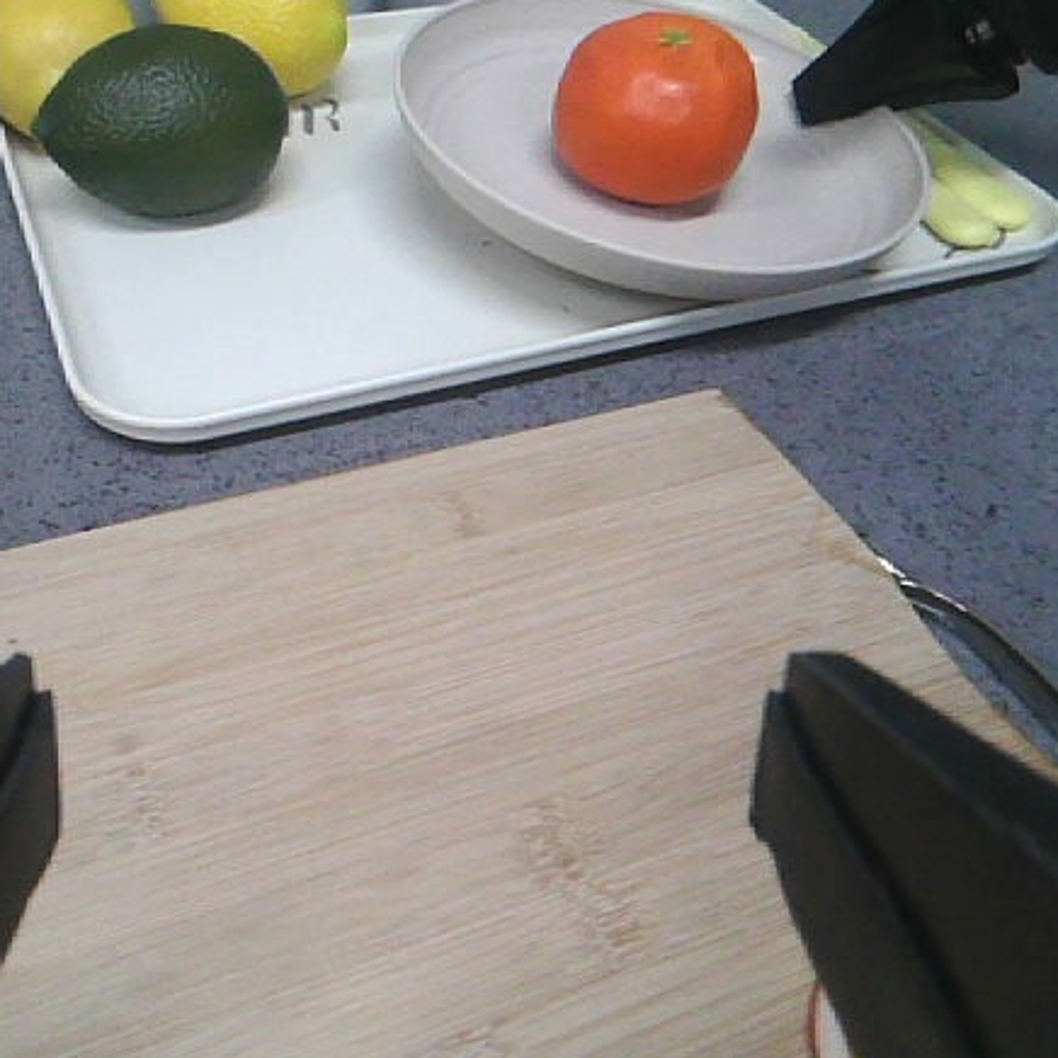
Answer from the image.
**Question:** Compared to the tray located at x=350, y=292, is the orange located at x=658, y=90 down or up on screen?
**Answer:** Up.

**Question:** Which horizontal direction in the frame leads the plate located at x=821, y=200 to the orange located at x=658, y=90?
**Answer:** Left.

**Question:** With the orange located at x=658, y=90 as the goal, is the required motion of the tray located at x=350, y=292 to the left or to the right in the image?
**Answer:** Right.

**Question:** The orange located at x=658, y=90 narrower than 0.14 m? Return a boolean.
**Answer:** True

